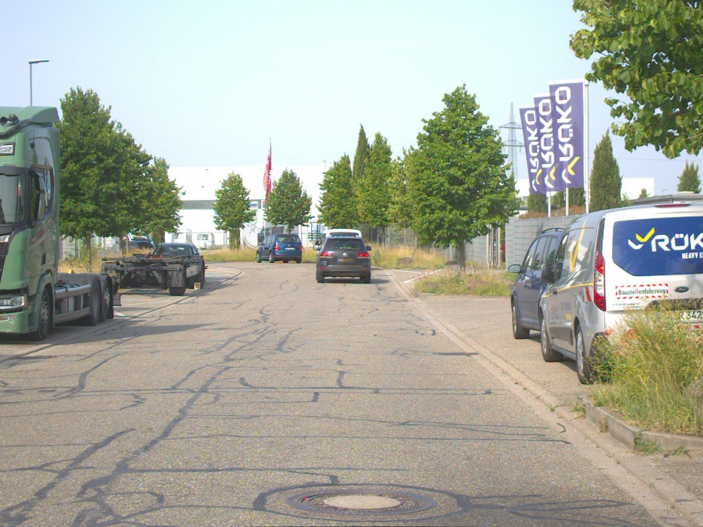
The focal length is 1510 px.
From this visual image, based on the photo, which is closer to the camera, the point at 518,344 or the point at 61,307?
the point at 518,344

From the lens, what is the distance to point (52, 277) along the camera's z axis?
2415cm

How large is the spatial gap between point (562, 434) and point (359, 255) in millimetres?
40839

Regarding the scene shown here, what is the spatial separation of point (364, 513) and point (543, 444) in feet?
10.7

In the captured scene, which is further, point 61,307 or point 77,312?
point 77,312

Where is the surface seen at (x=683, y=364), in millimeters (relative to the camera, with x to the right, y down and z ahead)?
(2404, 727, 10922)

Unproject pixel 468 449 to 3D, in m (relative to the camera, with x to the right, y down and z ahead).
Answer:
(0.85, 1.35, 10.97)

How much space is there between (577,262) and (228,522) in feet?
30.4

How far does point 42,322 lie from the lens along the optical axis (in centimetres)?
2390

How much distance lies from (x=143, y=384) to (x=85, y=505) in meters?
7.44

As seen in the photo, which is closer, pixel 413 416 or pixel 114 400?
pixel 413 416

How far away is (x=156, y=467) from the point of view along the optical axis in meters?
9.98

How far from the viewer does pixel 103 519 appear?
26.5ft

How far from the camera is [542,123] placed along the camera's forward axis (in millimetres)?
51132

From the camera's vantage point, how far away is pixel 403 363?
18.9 m

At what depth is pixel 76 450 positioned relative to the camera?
10899 mm

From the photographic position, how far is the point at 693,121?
10486 mm

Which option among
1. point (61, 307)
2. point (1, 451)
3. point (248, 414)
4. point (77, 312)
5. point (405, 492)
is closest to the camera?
point (405, 492)

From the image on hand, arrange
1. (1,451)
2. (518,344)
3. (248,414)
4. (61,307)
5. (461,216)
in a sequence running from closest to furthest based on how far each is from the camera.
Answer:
(1,451), (248,414), (518,344), (61,307), (461,216)

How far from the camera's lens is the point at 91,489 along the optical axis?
9.06 meters

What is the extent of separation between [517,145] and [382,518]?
114 feet

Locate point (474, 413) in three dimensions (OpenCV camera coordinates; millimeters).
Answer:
(1092, 1322, 13347)

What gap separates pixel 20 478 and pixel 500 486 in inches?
121
